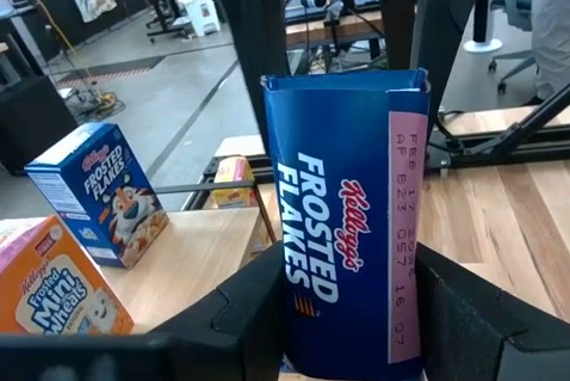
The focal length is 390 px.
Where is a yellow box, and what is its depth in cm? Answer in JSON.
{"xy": [230, 198], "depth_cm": 51.0}
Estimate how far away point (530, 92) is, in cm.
248.5
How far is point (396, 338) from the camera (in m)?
0.086
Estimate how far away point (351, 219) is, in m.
0.082
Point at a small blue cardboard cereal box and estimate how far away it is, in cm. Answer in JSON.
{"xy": [87, 174], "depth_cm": 32.5}
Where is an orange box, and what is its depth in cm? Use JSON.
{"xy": [23, 284], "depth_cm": 22.0}
